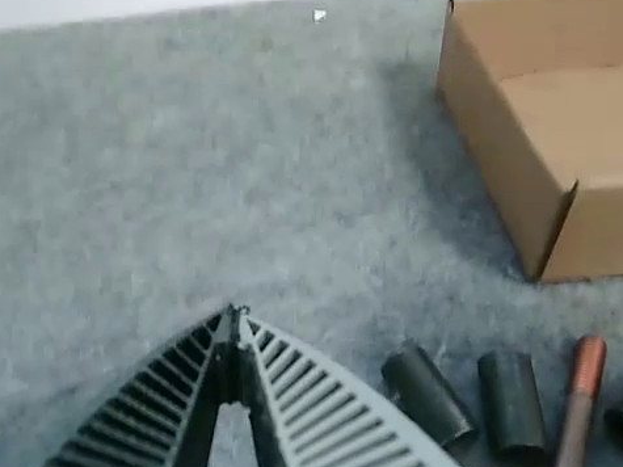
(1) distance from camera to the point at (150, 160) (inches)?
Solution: Around 12.1 inches.
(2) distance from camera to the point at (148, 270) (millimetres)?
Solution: The depth is 254 millimetres.
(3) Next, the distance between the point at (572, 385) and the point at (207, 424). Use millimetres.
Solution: Approximately 145 millimetres.
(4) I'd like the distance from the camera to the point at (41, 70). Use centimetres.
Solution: About 37.8 centimetres from the camera.
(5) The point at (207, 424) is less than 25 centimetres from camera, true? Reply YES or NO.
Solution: YES
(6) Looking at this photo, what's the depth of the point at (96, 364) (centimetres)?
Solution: It's 22.2 centimetres away.
